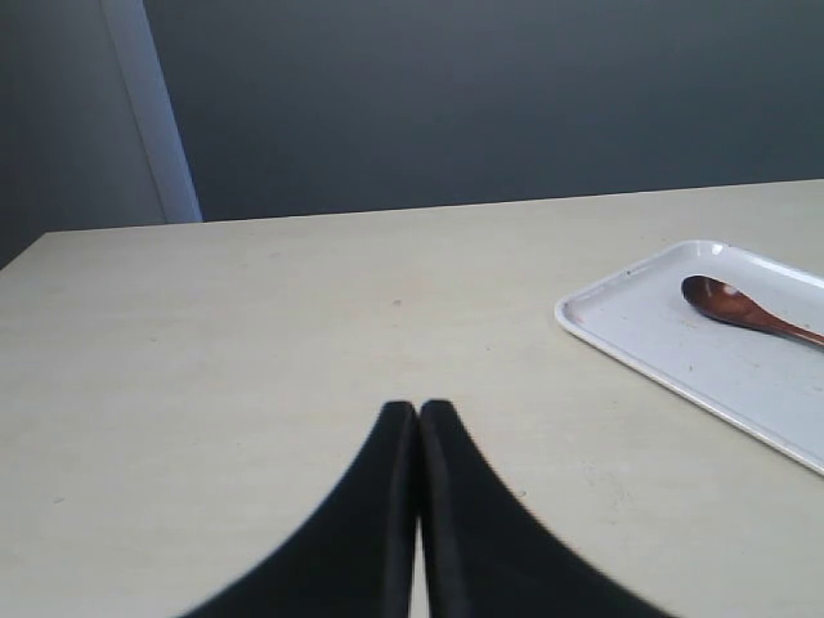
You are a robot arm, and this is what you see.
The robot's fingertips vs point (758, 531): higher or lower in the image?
higher
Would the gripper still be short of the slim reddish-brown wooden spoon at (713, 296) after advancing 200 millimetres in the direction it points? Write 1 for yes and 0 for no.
1
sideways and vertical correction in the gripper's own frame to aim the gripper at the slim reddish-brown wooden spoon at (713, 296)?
right 234 millimetres, down 113 millimetres
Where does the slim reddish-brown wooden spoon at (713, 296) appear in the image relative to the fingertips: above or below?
above
